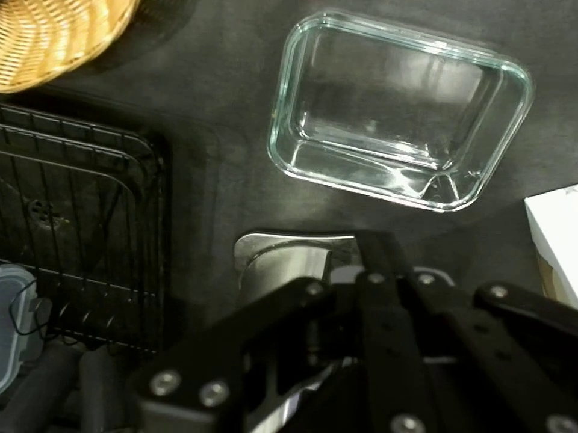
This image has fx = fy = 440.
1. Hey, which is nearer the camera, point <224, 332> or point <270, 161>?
Point <224, 332>
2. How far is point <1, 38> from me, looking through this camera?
39.0 centimetres
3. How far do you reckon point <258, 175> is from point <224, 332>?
35.0 centimetres
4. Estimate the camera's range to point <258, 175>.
44.4 centimetres
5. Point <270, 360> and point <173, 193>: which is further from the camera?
Point <173, 193>
